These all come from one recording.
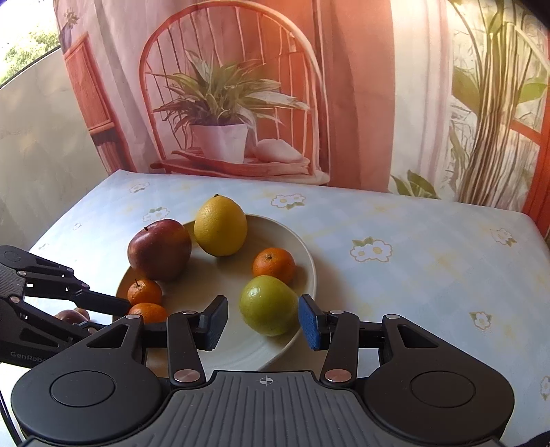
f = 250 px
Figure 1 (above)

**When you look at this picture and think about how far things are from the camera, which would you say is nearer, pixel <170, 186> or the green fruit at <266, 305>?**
The green fruit at <266, 305>.

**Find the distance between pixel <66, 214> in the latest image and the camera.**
About 45.7 cm.

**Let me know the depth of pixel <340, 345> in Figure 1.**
About 7.2 cm.

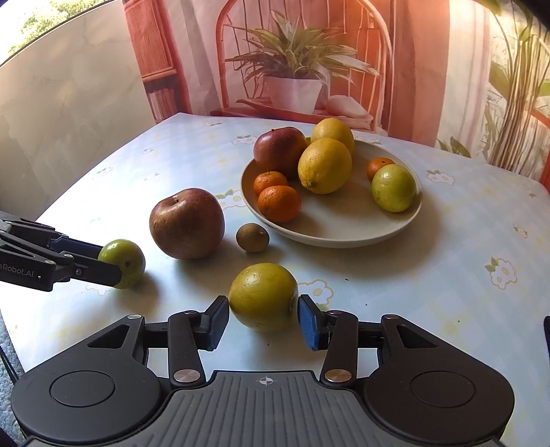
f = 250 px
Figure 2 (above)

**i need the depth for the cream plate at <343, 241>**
About 19.2 cm.

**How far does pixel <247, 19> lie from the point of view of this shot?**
About 40.6 cm.

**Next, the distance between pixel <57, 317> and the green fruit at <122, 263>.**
About 11.8 cm.

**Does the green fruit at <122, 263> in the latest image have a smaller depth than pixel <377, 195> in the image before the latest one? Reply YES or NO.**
YES.

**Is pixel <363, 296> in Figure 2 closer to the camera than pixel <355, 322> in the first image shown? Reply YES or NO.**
NO.

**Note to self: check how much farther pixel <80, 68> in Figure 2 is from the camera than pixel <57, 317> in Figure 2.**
About 42.1 cm.

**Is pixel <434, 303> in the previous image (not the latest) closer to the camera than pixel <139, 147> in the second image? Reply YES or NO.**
YES.

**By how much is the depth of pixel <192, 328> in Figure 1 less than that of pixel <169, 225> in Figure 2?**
9.8 cm.

